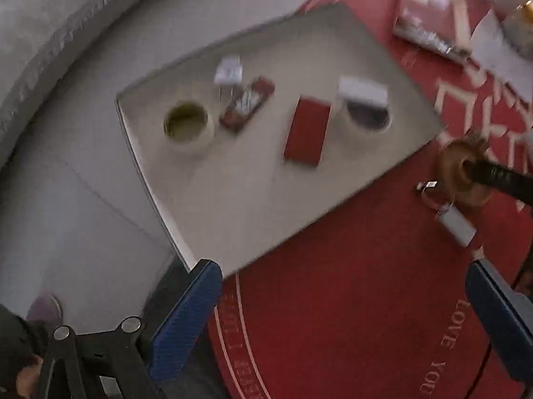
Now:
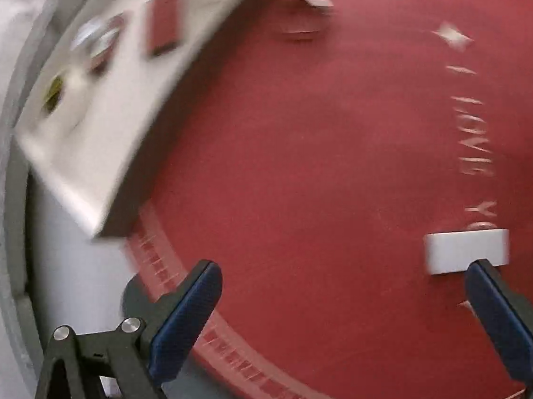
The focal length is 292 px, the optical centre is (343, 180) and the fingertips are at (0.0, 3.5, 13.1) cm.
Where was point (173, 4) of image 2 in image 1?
[324, 124]
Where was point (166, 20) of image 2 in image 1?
[313, 136]
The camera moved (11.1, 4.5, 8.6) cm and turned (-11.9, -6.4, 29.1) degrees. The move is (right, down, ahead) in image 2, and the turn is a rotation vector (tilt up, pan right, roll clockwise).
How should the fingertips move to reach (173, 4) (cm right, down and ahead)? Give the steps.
In image 1: (324, 124)
Lens distortion: too large to triangulate
Estimated depth ≈ 17.8 cm
Right of the camera ≈ -14.0 cm
Down from the camera ≈ -14.5 cm
From the fingertips = (right, down, depth) − fingertips = (-14.0, -14.5, 17.8) − (0.0, 3.5, 13.1) = (-14.0, -18.0, 4.7) cm
If I closed now, would that point be between the fingertips? no
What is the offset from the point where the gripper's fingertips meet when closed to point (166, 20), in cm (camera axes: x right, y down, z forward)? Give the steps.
In image 1: (313, 136)
Lens distortion: too large to triangulate
Estimated depth ≈ 17.6 cm
Right of the camera ≈ -14.2 cm
Down from the camera ≈ -12.9 cm
From the fingertips = (right, down, depth) − fingertips = (-14.2, -12.9, 17.6) − (0.0, 3.5, 13.1) = (-14.2, -16.4, 4.5) cm
If I closed now, would that point be between the fingertips? no
